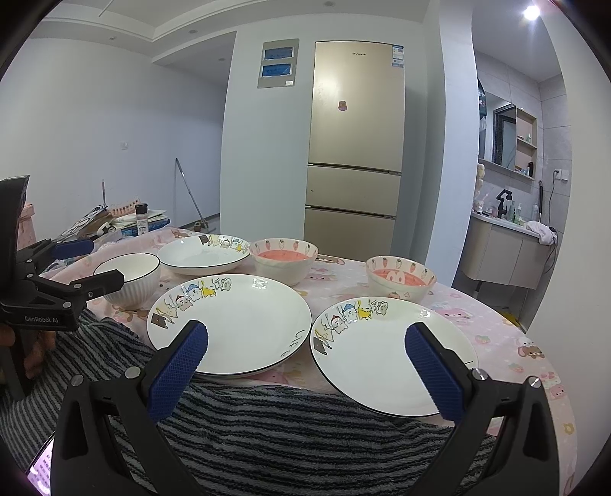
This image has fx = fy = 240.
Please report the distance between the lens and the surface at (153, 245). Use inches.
~21.2 inches

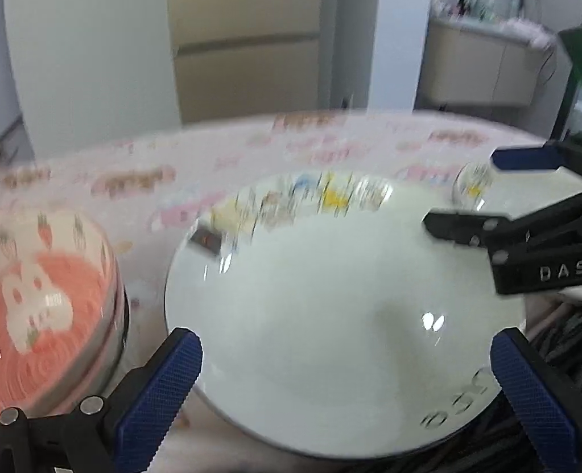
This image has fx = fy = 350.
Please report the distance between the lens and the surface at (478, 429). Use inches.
~5.1 inches

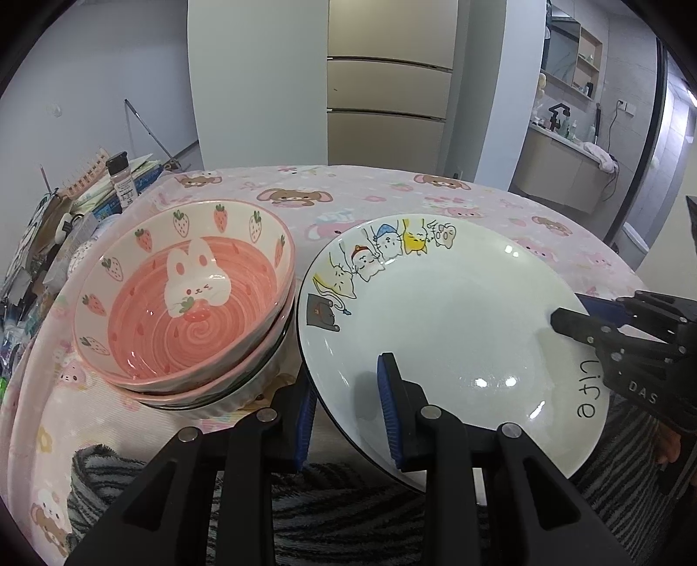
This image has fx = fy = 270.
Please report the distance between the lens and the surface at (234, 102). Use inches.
~49.5 inches

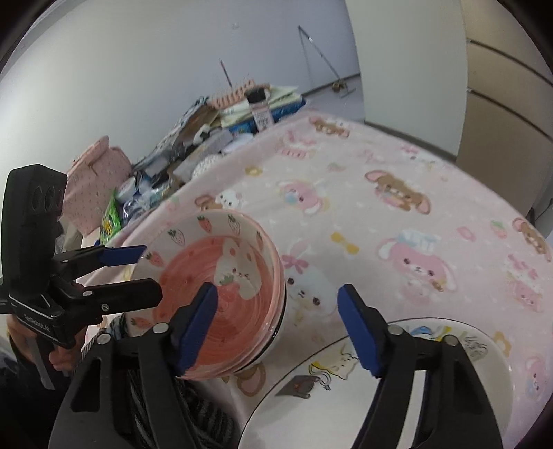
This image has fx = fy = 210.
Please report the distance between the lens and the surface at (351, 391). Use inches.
~4.5 inches

